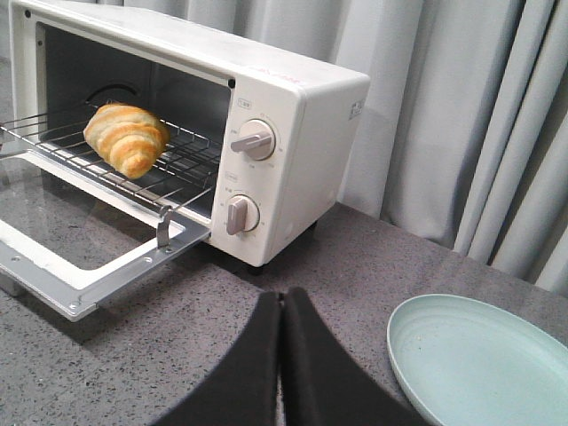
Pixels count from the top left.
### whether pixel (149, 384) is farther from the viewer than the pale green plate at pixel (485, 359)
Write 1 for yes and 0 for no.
0

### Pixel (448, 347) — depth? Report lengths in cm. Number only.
42.3

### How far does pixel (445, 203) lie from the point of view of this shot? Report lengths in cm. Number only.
64.3

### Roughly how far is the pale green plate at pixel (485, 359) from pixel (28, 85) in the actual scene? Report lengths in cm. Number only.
57.4

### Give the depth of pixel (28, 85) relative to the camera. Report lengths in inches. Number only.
20.1

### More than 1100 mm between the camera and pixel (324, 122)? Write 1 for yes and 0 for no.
0

